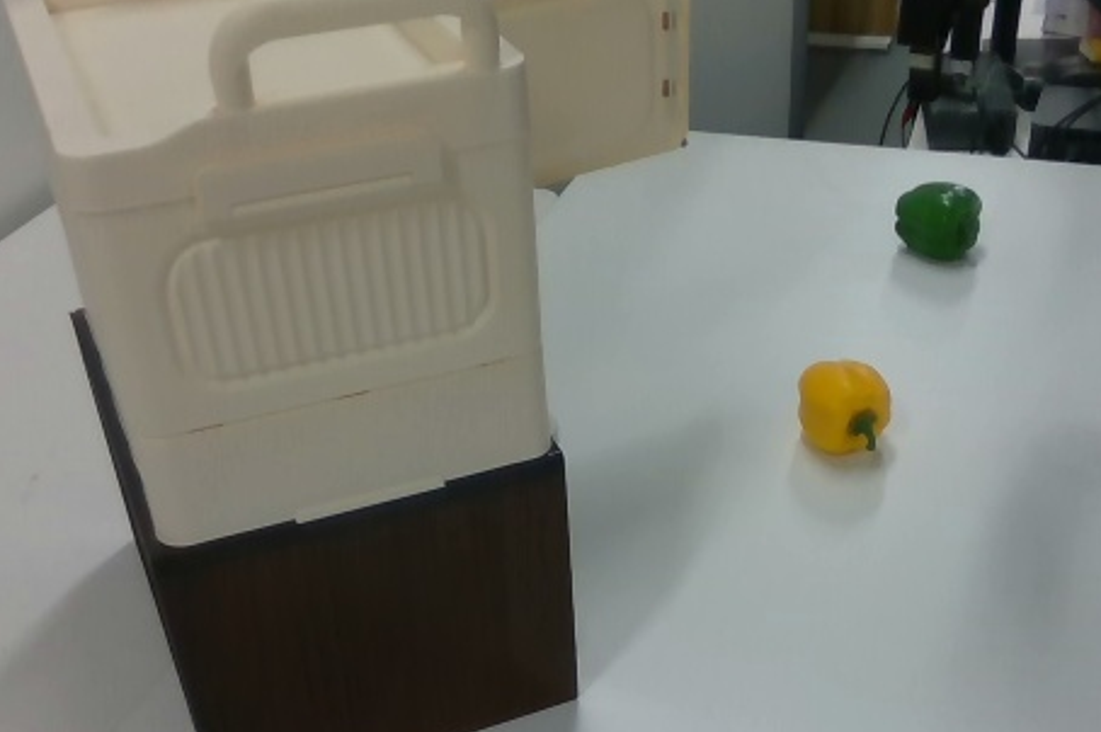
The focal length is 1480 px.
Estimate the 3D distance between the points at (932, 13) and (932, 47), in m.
0.024
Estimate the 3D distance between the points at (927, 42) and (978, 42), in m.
0.124
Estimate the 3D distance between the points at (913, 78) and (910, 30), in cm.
3.8
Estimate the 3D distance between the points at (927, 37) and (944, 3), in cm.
5.2
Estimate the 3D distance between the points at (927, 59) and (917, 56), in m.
0.007
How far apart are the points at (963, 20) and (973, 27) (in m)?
0.009
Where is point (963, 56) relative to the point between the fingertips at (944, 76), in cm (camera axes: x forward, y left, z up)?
2.9, -2.2, 2.4
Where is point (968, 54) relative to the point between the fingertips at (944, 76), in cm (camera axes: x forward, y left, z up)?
2.6, -2.5, 2.5
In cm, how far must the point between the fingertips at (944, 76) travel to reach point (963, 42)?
4.5
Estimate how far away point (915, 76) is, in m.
1.072
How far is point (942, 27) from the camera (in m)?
1.050
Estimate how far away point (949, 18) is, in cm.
105.0
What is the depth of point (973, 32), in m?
1.135
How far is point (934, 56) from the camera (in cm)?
106.4
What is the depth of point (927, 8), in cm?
102.5
